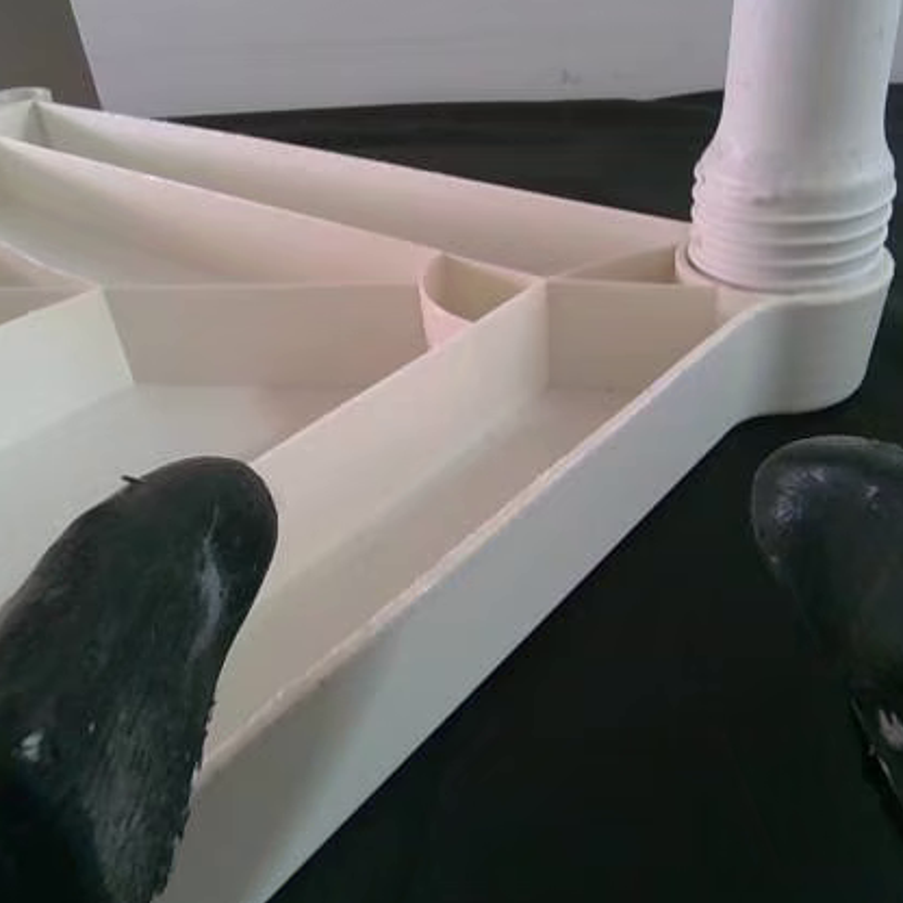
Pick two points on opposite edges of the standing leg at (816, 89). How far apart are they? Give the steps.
Physical size ≈ 3.4 cm
Opposite edges: (726, 80), (884, 97)
Apparent size = √((884 − 726)² + (97 − 80)²) = 159 px
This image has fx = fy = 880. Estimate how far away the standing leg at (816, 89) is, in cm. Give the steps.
Distance = focal length × physical size / apparent size = 880 × 3.4 / 159 = 18.8 cm
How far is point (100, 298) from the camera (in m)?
0.243
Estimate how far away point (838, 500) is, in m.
0.083
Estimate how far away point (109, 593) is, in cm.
6.7
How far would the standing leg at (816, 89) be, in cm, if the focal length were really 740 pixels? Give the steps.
Distance = focal length × physical size / apparent size = 740 × 3.4 / 159 = 15.8 cm
